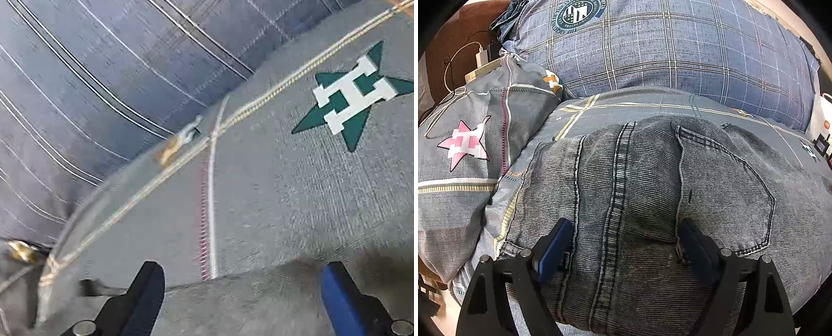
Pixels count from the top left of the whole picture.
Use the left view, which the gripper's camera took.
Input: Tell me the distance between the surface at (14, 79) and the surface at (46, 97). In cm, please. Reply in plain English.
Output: 8 cm
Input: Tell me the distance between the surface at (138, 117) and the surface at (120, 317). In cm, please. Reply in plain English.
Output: 44 cm
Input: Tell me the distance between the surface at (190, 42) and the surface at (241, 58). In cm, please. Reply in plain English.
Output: 7 cm
